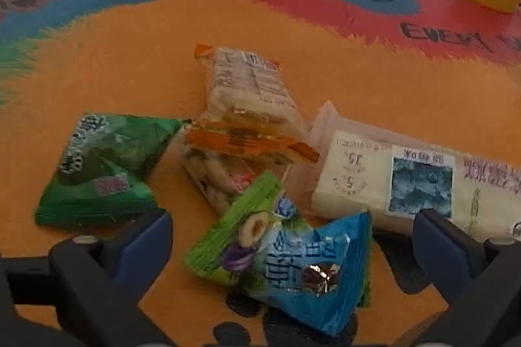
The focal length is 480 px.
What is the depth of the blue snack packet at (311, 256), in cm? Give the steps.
Actual size ~ 5.4 cm
Edge pixels: (223, 216), (364, 281)
Size in the image = sqrt((364 - 223)**2 + (281 - 216)**2) = 155 px
Depth = focal length * actual size / size in the image = 480 * 5.4 / 155 = 16.7 cm
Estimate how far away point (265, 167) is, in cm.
18.9
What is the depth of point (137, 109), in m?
0.237
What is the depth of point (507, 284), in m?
0.080
